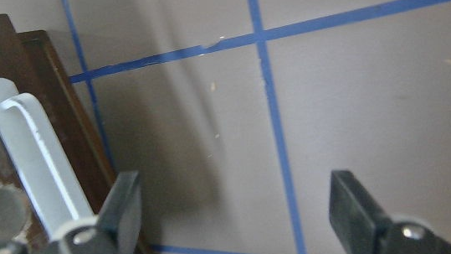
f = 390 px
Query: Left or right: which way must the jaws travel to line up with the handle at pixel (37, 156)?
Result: left
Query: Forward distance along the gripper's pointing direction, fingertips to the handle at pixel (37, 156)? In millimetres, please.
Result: 143
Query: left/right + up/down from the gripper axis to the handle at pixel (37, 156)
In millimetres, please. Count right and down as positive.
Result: [-150, 45]
